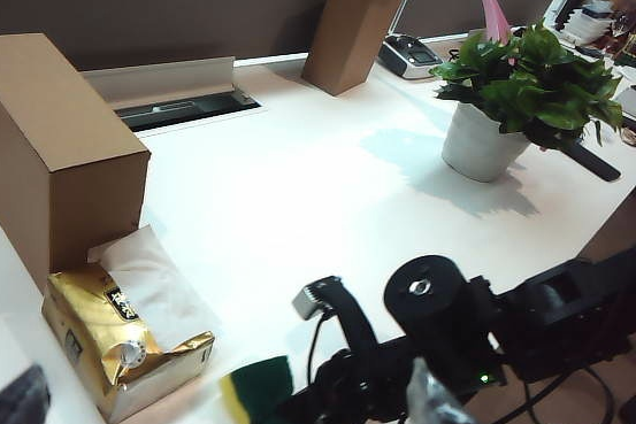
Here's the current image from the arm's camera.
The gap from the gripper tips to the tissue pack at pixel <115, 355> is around 37.9 cm.
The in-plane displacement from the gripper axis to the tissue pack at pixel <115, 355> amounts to 12.8 cm to the left and 26.2 cm down.
